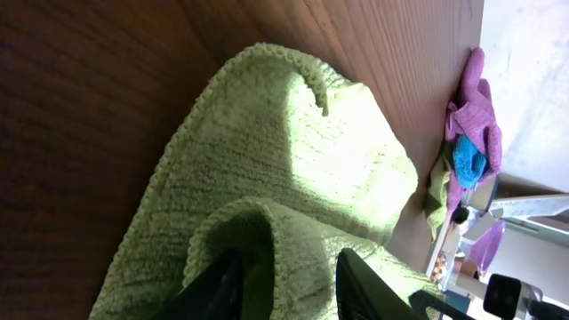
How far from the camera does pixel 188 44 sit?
0.077 metres

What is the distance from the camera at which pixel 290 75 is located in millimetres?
103

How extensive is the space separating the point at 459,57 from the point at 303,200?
38.1cm

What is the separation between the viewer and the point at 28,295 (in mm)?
64

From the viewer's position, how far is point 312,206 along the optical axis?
149mm

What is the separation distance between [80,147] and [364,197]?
0.176 meters

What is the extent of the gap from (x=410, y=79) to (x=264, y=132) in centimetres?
19.2

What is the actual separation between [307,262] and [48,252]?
66mm

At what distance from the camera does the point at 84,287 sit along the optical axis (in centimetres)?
7.4

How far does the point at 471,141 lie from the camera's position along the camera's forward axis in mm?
440

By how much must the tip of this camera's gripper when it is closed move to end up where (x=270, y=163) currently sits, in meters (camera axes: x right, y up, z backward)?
(-0.005, 0.033, -0.018)

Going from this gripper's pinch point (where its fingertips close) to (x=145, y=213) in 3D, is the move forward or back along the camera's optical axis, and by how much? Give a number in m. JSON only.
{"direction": "back", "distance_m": 0.018}

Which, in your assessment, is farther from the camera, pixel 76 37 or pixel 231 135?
pixel 231 135

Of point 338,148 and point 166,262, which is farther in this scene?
point 338,148

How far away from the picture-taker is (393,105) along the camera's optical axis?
22.9 cm

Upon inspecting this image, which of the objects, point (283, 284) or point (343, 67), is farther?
point (343, 67)

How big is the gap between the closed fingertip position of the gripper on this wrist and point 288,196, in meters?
0.038

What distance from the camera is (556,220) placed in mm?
1757

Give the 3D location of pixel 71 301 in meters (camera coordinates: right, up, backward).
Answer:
(-0.054, -0.036, -0.072)

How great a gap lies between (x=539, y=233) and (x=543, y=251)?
0.238 m

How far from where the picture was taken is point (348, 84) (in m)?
0.138

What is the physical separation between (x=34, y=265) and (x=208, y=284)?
3.8cm

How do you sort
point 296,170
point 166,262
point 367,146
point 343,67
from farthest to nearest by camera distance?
point 367,146 > point 343,67 > point 296,170 > point 166,262

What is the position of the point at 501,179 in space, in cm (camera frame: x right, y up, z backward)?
(98.6, -8.5, -131.0)

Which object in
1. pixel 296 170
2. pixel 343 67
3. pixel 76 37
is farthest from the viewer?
pixel 343 67

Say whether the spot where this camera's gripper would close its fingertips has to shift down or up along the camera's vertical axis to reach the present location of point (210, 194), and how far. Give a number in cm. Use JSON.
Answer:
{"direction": "up", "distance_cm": 2.3}

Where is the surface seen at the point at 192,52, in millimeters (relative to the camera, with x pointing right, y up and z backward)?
(-26, 30, -79)
